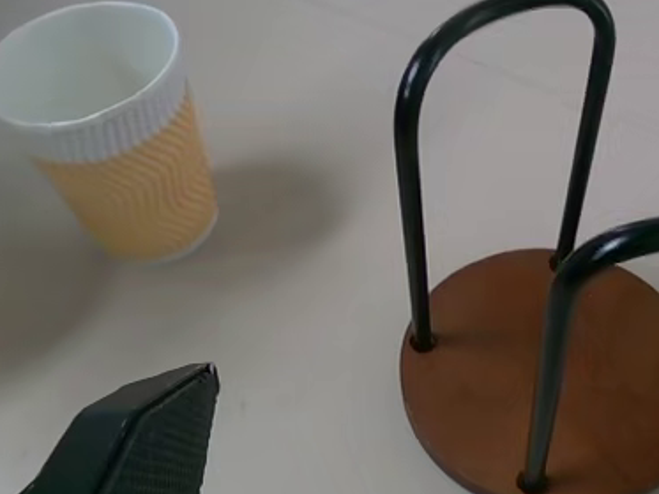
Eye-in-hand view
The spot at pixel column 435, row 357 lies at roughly 0.248 m from the camera.
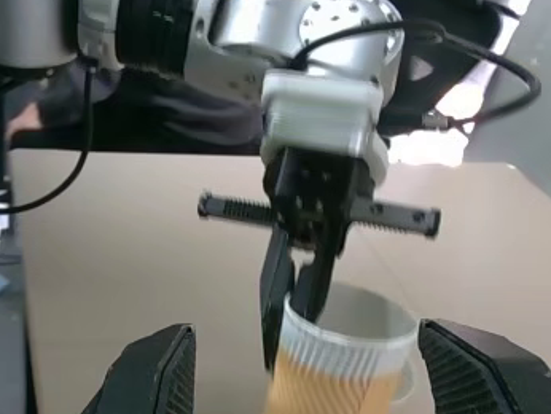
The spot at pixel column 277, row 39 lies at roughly 0.338 m from the camera.
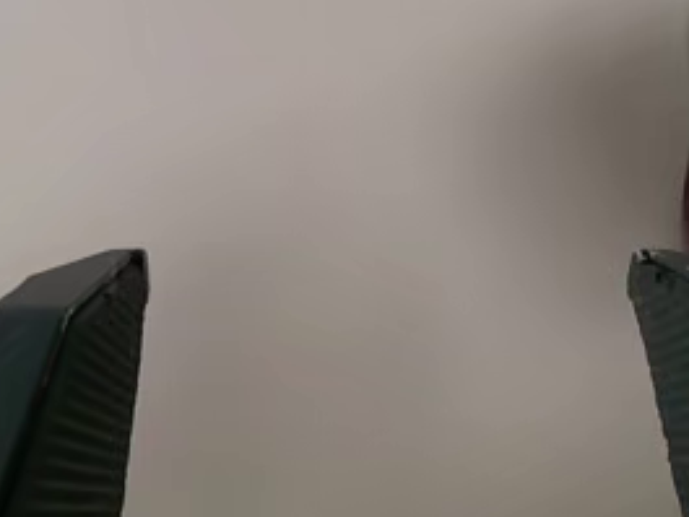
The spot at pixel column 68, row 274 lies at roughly 0.092 m from the camera.
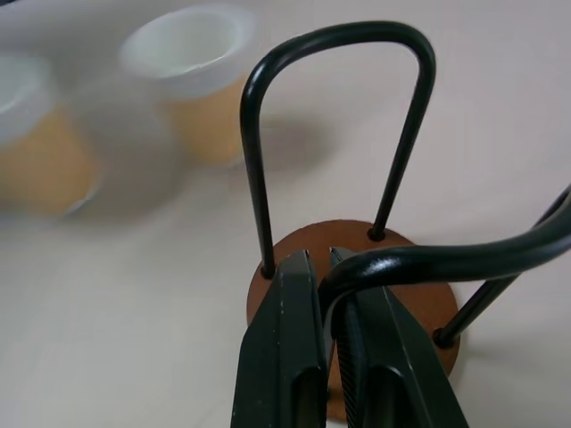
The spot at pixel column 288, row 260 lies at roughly 0.084 m from the camera.
